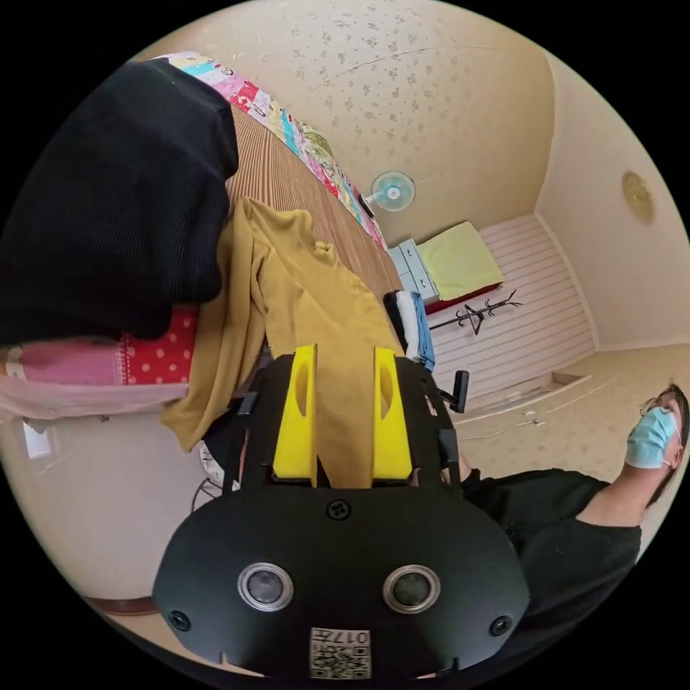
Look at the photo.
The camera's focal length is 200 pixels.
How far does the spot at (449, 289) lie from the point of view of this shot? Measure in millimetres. 2468 millimetres.
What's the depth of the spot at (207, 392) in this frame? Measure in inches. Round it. 9 inches.
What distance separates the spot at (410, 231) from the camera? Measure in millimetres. 2468 millimetres.
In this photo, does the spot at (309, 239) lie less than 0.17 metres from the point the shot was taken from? No.
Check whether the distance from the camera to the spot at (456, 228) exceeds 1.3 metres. Yes.
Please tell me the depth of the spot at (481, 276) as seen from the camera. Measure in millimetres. 2264 millimetres.
